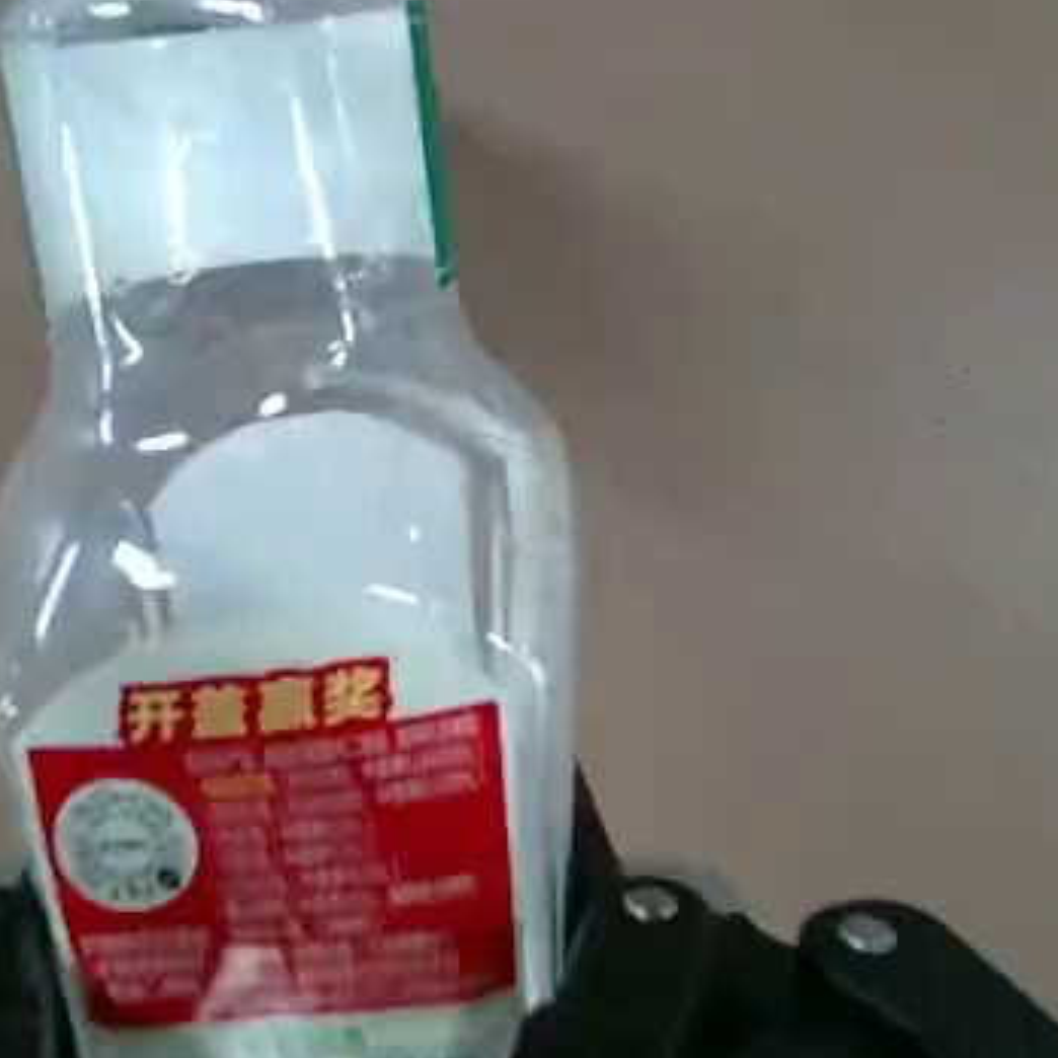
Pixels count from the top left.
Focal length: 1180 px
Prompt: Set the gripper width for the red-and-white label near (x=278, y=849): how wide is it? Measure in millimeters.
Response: 40 millimeters.

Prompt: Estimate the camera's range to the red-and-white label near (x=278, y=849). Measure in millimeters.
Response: 101 millimeters.

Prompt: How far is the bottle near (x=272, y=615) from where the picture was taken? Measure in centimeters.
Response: 9.9 centimeters.

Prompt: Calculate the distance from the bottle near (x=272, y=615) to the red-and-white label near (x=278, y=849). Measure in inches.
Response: 0.8 inches.

